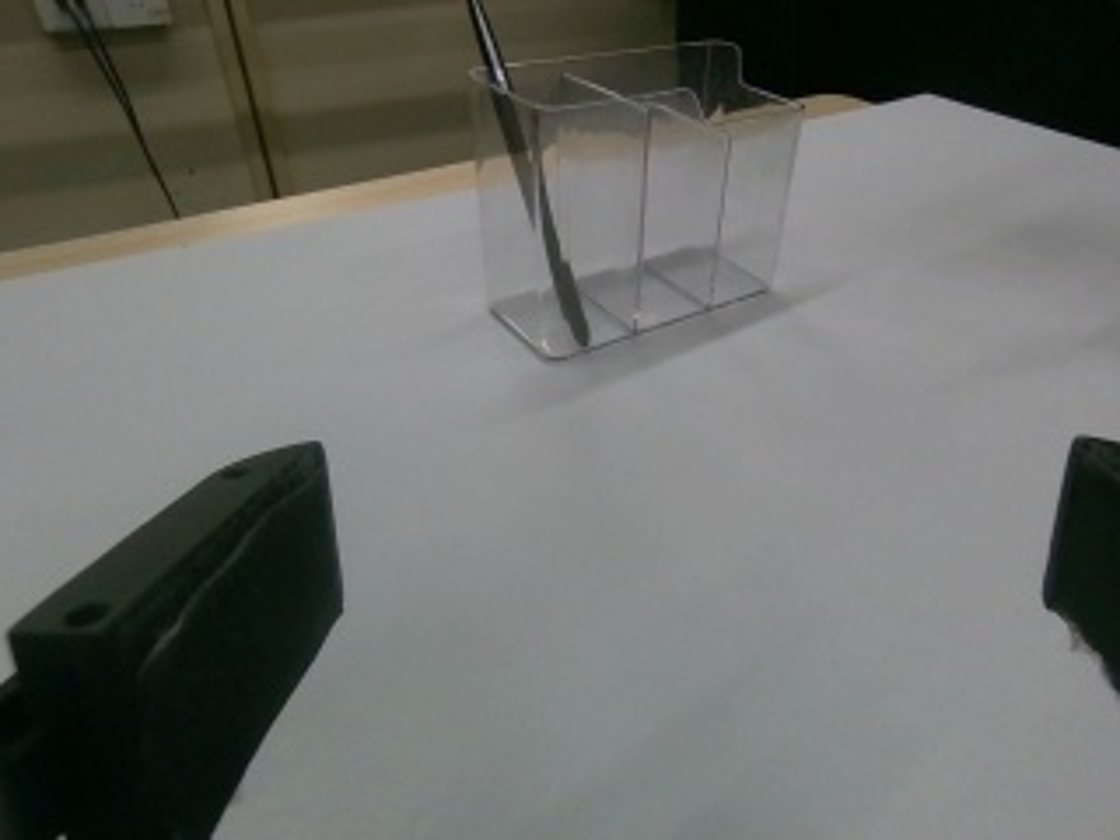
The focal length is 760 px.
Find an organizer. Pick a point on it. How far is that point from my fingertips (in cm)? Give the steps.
Where the fingertips would meet: at (682, 470), depth ≈ 11.4 cm
Organizer: at (635, 187), depth ≈ 28.3 cm
Ahead = object depth - fingertip depth = 28.3 - 11.4 = 16.9 cm
Right of the fingertips ≈ -0.3 cm
Down from the fingertips ≈ -9.4 cm
Total distance = √(ahead² + right² + down²) = √(16.9² + (-0.3)² + (-9.4)²) = 19.3 cm
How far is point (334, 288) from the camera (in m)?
0.354
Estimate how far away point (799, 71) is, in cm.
146.6
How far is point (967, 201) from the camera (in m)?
0.466
